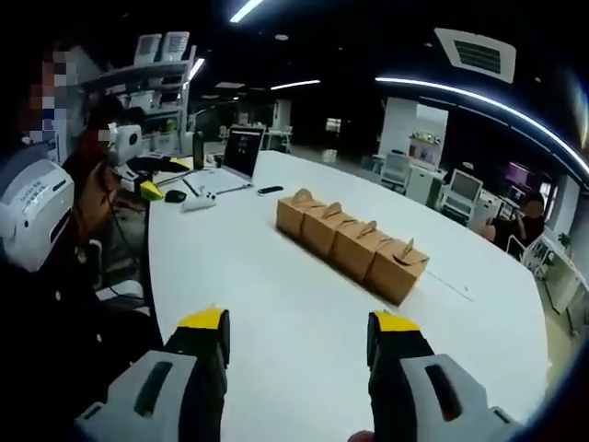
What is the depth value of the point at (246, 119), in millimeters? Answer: 5254 millimeters.
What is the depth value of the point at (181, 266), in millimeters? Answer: 360 millimeters.
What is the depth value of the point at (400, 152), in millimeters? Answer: 4415 millimeters.
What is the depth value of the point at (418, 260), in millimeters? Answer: 329 millimeters.
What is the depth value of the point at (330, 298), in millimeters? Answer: 343 millimeters.
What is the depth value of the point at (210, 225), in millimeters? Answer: 519 millimeters.
